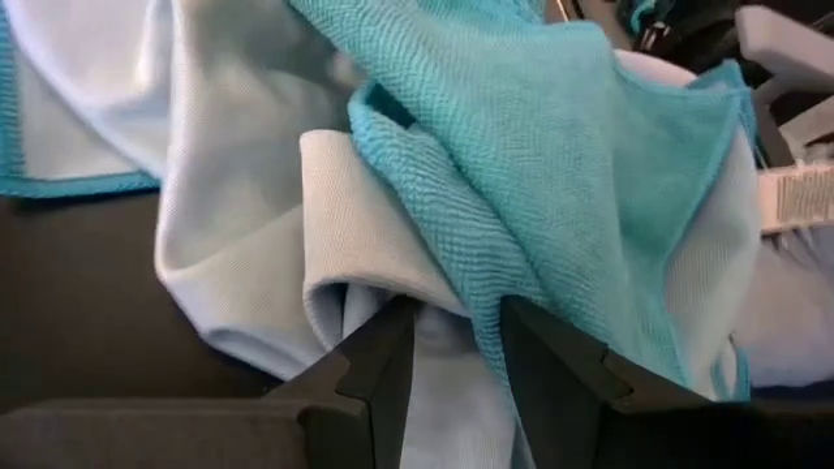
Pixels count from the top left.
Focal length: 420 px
Estimate how far the teal towel located at (547, 143) sits to the left or right of the gripper tips. I need it in cm. Leave out the unit. Use signs: + is left.
=> -2.5
What vertical offset, in the gripper frame, lies between the teal towel located at (547, 143) and the gripper's approach axis? I need it in cm. Leave out the unit. Count down as positive.
=> -4.0
how far is the teal towel located at (547, 143) in front of gripper along the direction its pointing
I need it in cm. Leave out the unit.
=> 2.3
